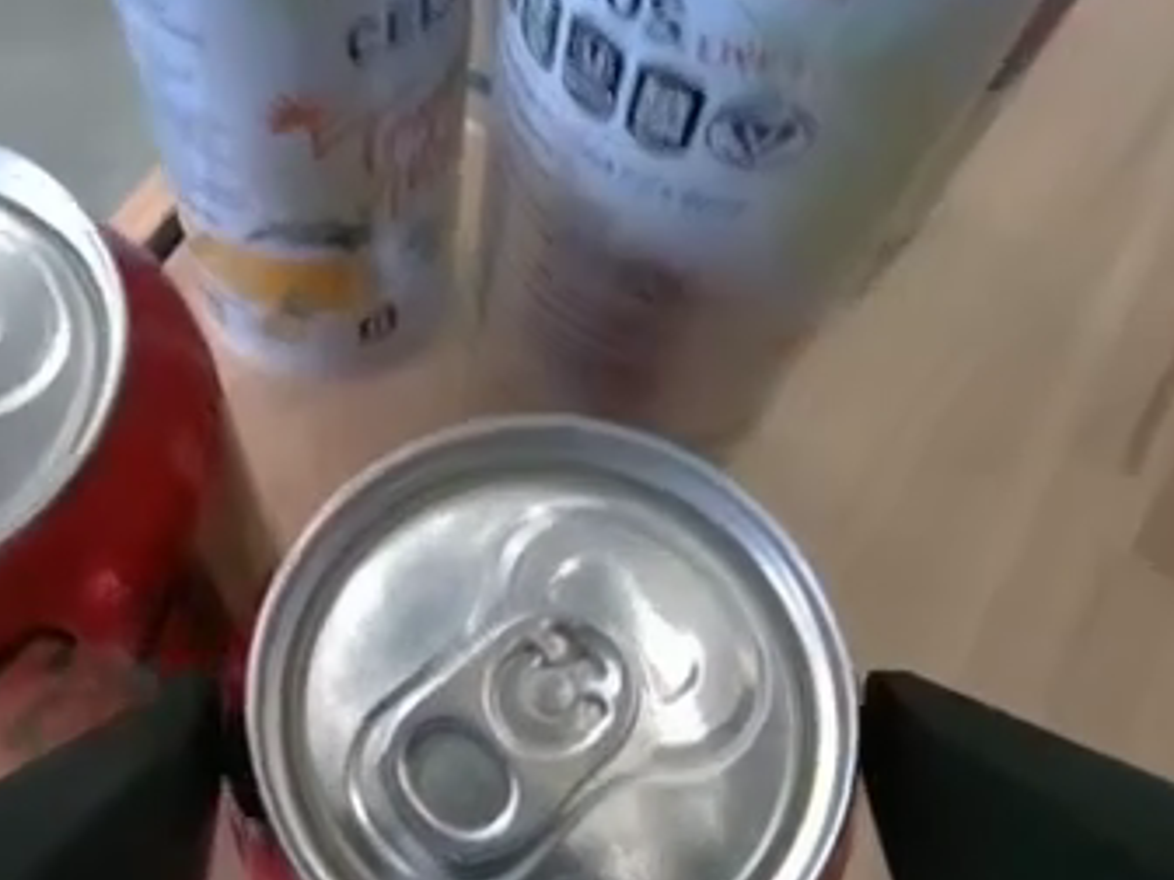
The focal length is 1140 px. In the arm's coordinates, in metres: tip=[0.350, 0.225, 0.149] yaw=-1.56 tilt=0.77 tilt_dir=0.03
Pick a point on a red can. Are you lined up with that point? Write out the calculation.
Red can: at (546, 735)
Spot straight below the gripper: (552, 731)
Error right in the picture ≈ -0.002 m
Error up in the picture ≈ -0.005 m
Picture right, in the arm's axes = (cos(yaw), sin(yaw)) = (cos(-1.56), sin(-1.56)) = (0.011, -1.000)
Picture up, in the arm's axes = (-sin(yaw), cos(yaw)) = (1.000, 0.011)
Move = error right × picture right + error up × picture up = -0.002 × (0.011, -1.000) + (-0.005) × (1.000, 0.011) = (-0.005, 0.002) m
Goal = tip + move = (0.350, 0.225) + (-0.005, 0.002) = (0.345, 0.227) m
Distance to move = √((-0.005)² + 0.002²) = 0.005 m
Lined up (within 0.02 m)? 0.005 < 0.02, so yes
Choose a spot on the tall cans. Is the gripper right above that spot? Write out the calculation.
Tall cans: at (756, 71)
Spot straight below the gripper: (552, 731)
Error right in the picture ≈ 0.020 m
Error up in the picture ≈ 0.055 m
Picture right, in the arm's axes = (cos(yaw), sin(yaw)) = (cos(-1.56), sin(-1.56)) = (0.011, -1.000)
Picture up, in the arm's axes = (-sin(yaw), cos(yaw)) = (1.000, 0.011)
Move = error right × picture right + error up × picture up = 0.020 × (0.011, -1.000) + 0.055 × (1.000, 0.011) = (0.055, -0.019) m
Goal = tip + move = (0.350, 0.225) + (0.055, -0.019) = (0.405, 0.206) m
Distance to move = √(0.055² + (-0.019)²) = 0.058 m
Lined up (within 0.02 m)? 0.058 ≥ 0.02, so no
